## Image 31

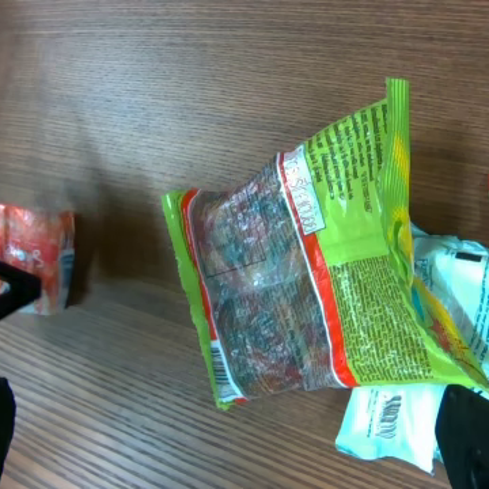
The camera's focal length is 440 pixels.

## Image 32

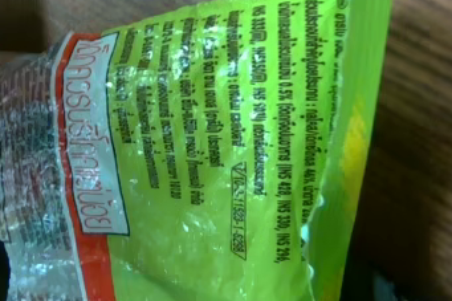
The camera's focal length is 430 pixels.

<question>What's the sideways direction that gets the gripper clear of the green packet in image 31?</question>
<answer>Left.</answer>
